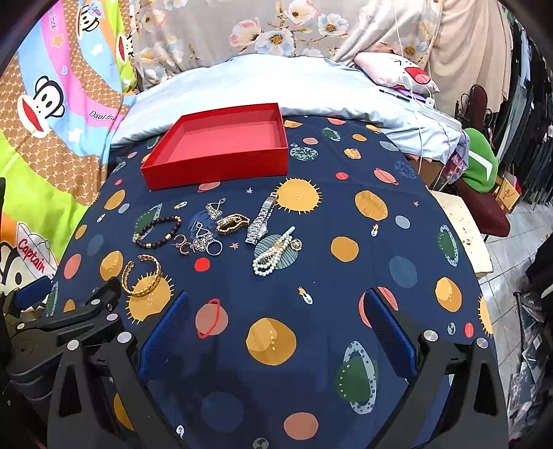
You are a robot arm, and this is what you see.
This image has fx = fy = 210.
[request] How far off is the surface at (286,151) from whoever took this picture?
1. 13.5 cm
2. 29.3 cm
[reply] 2
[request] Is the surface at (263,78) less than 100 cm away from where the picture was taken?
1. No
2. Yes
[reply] 2
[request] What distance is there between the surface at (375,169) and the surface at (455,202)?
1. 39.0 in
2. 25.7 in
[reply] 2
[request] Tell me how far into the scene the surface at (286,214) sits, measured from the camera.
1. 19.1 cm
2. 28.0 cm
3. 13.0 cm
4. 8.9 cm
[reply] 2
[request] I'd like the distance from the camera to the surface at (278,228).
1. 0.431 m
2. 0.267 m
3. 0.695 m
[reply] 2
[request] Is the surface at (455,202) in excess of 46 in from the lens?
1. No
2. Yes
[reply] 1
